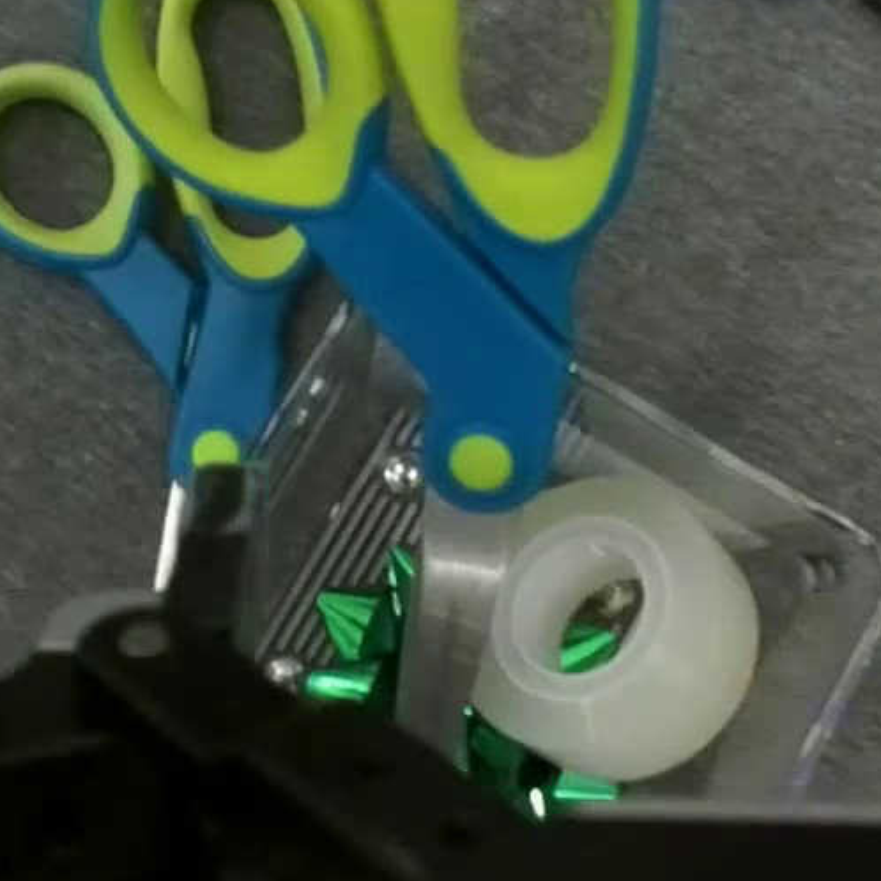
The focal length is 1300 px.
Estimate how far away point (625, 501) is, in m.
0.235
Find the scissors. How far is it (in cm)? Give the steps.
Pixel: (206, 319)
Edges: (55, 64), (248, 450)
Apparent span = sqrt((248 - 55)**2 + (450 - 64)**2) = 432 px
Actual span ~ 9.2 cm
Distance = focal length * actual span / apparent span = 1300 * 9.2 / 432 = 27.7 cm
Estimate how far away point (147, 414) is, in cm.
28.3
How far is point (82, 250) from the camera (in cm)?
27.2
